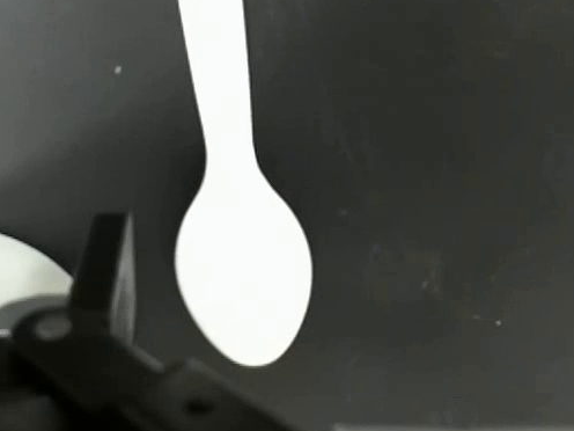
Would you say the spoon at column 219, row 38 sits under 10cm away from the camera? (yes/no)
no
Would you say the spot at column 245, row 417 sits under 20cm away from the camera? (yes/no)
yes
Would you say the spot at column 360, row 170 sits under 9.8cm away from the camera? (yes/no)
no
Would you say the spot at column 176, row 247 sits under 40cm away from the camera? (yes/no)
yes
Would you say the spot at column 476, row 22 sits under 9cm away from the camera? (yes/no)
no
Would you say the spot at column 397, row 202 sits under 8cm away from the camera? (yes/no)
no
